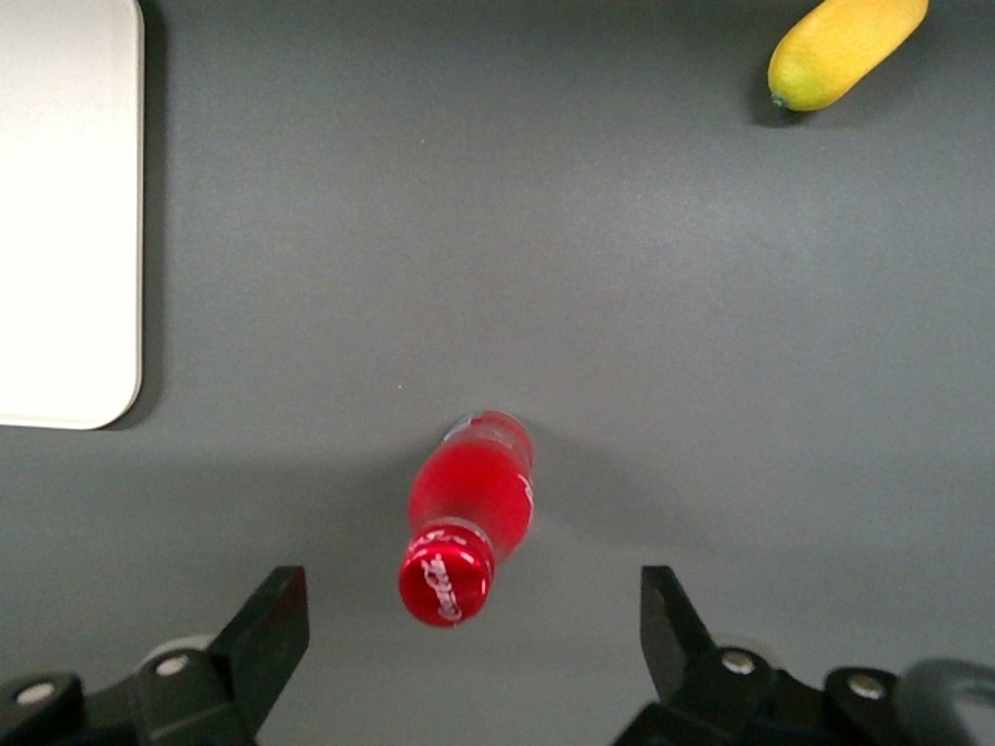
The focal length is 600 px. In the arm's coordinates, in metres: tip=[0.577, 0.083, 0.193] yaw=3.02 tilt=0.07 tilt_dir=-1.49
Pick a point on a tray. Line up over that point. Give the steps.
Tray: at (62, 218)
Spot straight below the gripper: (471, 556)
Gap right in the image: about -0.253 m
Gap up in the image: about 0.138 m
Image right, in the arm's axes = (cos(yaw), sin(yaw)) = (cos(3.02), sin(3.02)) = (-0.993, 0.121)
Image up, in the arm's axes = (-sin(yaw), cos(yaw)) = (-0.121, -0.993)
Move = gap right * image right + gap up * image up = -0.253 * (-0.993, 0.121) + 0.138 * (-0.121, -0.993) = (0.235, -0.168) m
Target = tip + move = (0.577, 0.083) + (0.235, -0.168) = (0.812, -0.085) m
Length of the move = sqrt(0.235^2 + (-0.168)^2) = 0.289 m
Lined up before the move (within 0.02 m)? 0.289 >= 0.02, so no
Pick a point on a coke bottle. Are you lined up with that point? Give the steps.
Coke bottle: at (468, 521)
Spot straight below the gripper: (471, 556)
Gap right in the image: about -0.003 m
Gap up in the image: about 0.005 m
Image right, in the arm's axes = (cos(yaw), sin(yaw)) = (cos(3.02), sin(3.02)) = (-0.993, 0.121)
Image up, in the arm's axes = (-sin(yaw), cos(yaw)) = (-0.121, -0.993)
Move = gap right * image right + gap up * image up = -0.003 * (-0.993, 0.121) + 0.005 * (-0.121, -0.993) = (0.002, -0.005) m
Target = tip + move = (0.577, 0.083) + (0.002, -0.005) = (0.579, 0.078) m
Length of the move = sqrt(0.002^2 + (-0.005)^2) = 0.005 m
Lined up (within 0.02 m)? 0.005 < 0.02, so yes
